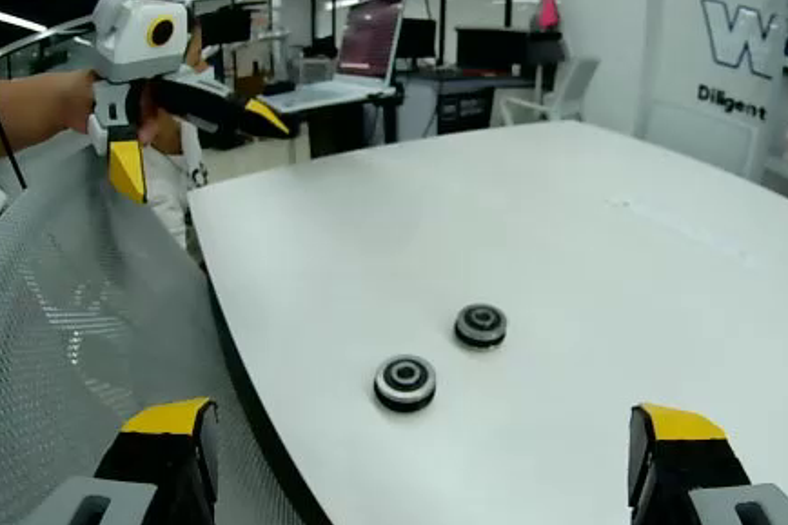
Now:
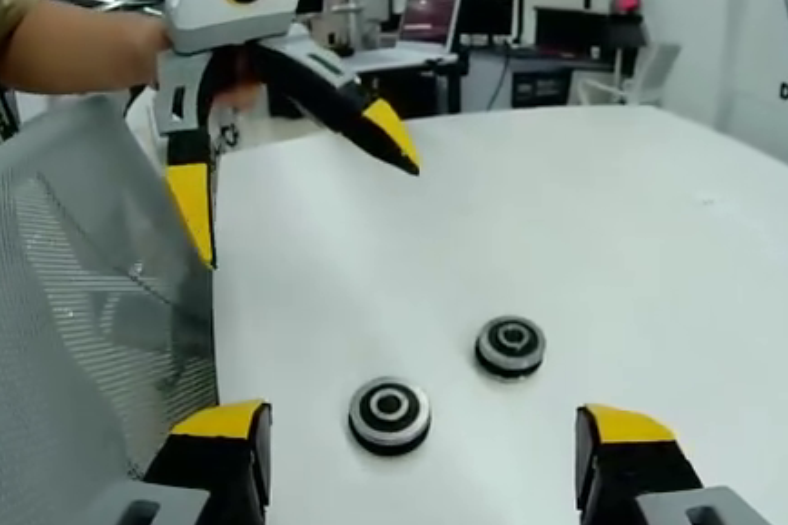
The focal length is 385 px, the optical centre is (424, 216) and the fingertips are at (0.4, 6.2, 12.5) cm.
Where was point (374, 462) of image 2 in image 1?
[397, 418]
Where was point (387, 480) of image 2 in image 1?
[409, 432]
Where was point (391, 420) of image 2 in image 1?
[408, 384]
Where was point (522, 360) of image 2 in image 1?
[491, 333]
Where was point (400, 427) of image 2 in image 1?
[416, 388]
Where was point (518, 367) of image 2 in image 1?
[489, 339]
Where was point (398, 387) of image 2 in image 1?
[411, 361]
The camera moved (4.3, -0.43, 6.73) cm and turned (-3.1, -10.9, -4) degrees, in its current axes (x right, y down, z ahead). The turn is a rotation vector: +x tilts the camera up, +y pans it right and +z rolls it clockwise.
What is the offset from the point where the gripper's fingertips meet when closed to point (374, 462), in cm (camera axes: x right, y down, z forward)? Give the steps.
In image 1: (397, 418)
Lens distortion: noticeable, but triangulation still works here
Corrected for the turn = (397, 418) rotated by (3.1, 10.9, 4) degrees = (457, 393)
Shift in x = 457 - 374 = 83 px
Pixels from centre = 457 - 424 = 33 px
Depth = (focal length · move right - pixels from centre · move ahead) / shift = (385 · 4.3 - 33 · 6.73) / 83 = (1655.5 - 222.09) / 83 = 1433.41 / 83 = 17.3 cm
Right of the camera ≈ -2.6 cm
Down from the camera ≈ 13.1 cm
Offset = (right, down, depth) - fingertips = (-2.6, 13.1, 17.3) - (0.4, 6.2, 12.5) = (-3.0, 6.9, 4.8) cm
If I closed now, would that point be between the fingertips? no
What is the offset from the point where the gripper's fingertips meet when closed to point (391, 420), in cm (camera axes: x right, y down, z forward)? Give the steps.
In image 1: (408, 384)
Lens distortion: noticeable, but triangulation still works here
Corrected for the turn = (408, 384) rotated by (3.1, 10.9, 4) degrees = (470, 362)
Shift in x = 470 - 391 = 79 px
Pixels from centre = 470 - 424 = 46 px
Depth = (focal length · move right - pixels from centre · move ahead) / shift = (385 · 4.3 - 46 · 6.73) / 79 = (1655.5 - 309.58) / 79 = 1345.92 / 79 = 17.0 cm
Right of the camera ≈ -1.6 cm
Down from the camera ≈ 10.0 cm
Offset = (right, down, depth) - fingertips = (-1.6, 10.0, 17.0) - (0.4, 6.2, 12.5) = (-2.0, 3.8, 4.5) cm
If I closed now, would that point be between the fingertips? no
